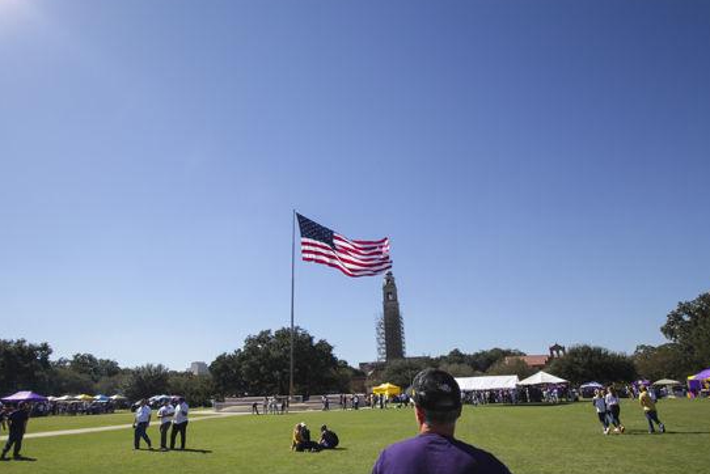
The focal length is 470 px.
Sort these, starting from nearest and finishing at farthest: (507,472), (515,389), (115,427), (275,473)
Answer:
(507,472)
(275,473)
(115,427)
(515,389)

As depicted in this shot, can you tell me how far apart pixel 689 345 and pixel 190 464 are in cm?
9237

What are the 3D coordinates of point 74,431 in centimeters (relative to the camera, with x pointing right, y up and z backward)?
(-1765, -1226, -2812)

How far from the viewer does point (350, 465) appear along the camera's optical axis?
41.3 feet

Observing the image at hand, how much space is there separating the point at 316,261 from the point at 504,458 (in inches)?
839

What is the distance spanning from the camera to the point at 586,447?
48.8 feet

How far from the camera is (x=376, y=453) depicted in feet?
48.7

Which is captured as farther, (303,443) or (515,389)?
(515,389)

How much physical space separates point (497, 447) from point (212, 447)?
10.6 m

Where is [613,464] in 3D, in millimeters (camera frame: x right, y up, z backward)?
(6293, -5585, -11630)

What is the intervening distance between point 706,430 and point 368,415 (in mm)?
24153

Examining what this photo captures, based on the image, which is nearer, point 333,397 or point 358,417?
point 358,417

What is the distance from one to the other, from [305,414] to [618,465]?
35.7 meters

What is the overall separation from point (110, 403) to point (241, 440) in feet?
192

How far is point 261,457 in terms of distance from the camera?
48.1ft

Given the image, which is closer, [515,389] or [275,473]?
[275,473]

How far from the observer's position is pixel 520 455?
13403mm

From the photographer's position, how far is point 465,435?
1893cm

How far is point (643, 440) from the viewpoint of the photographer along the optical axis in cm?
1597

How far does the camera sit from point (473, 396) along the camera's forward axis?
57.8 m

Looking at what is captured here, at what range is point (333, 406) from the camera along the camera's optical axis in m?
56.5

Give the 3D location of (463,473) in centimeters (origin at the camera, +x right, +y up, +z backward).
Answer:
(53, -118, -233)

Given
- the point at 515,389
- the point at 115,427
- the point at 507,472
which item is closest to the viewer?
the point at 507,472
